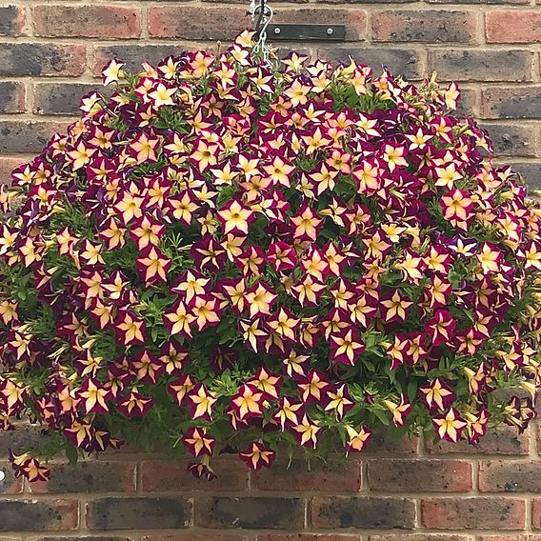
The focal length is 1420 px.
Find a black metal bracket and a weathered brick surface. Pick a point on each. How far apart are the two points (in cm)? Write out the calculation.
Black metal bracket: at (306, 32), depth ~ 302.2 cm
Weathered brick surface: at (250, 512), depth ~ 292.1 cm
Difference in the image plane ~ 101.4 cm
Depth difference = 302.2 - 292.1 = 10.1 cm
Distance = sqrt(difference in the image plane**2 + depth difference**2) = sqrt(101.4**2 + 10.1**2) = 101.9 cm
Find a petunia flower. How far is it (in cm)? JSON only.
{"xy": [450, 425], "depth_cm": 237.0}
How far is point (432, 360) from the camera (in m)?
2.368
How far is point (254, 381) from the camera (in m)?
2.296
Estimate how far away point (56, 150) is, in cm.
256.2
